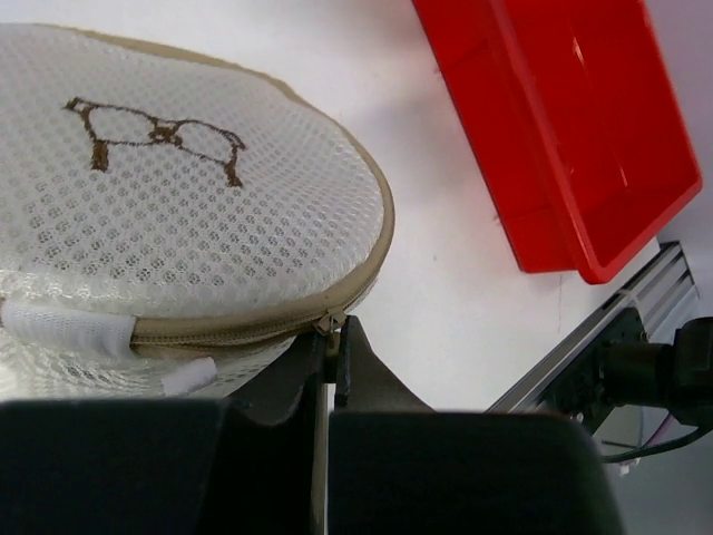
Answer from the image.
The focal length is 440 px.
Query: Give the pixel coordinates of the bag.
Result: [167, 190]
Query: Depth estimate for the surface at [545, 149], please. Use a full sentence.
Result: Relative to the camera, the surface at [545, 149] sits at a depth of 33.1 cm.
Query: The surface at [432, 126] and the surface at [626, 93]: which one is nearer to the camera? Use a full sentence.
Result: Of the surface at [626, 93] and the surface at [432, 126], the one nearer the lens is the surface at [432, 126].
